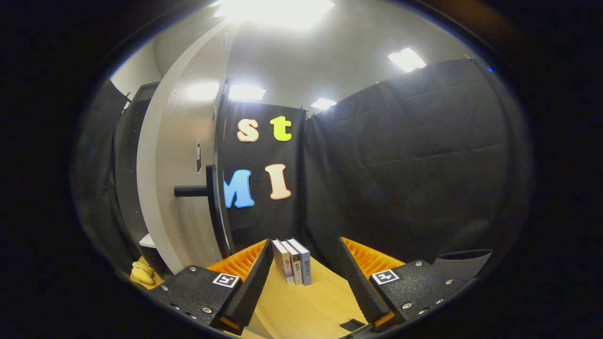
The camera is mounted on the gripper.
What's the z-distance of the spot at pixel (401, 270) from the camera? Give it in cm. 6.3 cm
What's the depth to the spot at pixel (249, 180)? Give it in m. 1.332 m
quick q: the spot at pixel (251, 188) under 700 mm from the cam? No
